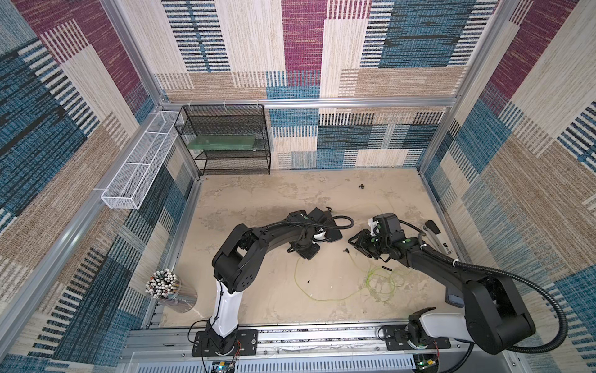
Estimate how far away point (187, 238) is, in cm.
100.3
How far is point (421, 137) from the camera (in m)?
1.131
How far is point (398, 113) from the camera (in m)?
1.033
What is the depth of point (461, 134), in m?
0.970
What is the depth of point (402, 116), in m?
1.047
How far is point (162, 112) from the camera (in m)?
0.940
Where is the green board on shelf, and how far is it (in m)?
(195, 142), 1.031 m
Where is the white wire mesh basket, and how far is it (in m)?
(148, 164), 0.727 m
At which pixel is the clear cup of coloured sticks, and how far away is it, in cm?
(164, 285), 68.3 cm
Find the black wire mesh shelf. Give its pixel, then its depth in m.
(226, 139), 1.083 m
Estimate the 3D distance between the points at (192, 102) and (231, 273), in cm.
74.6
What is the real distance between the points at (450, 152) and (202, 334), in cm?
120.1
